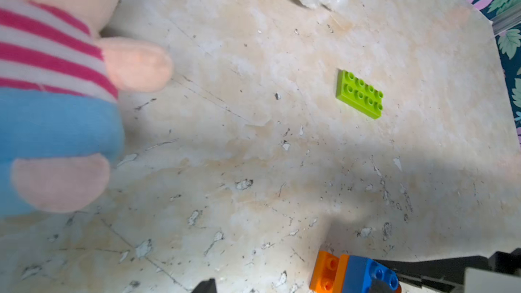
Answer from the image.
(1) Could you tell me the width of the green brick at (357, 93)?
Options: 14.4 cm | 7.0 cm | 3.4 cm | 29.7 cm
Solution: 3.4 cm
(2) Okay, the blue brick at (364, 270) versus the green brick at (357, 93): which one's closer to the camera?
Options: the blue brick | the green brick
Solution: the blue brick
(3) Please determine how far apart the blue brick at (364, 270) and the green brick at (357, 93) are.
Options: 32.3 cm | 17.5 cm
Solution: 17.5 cm
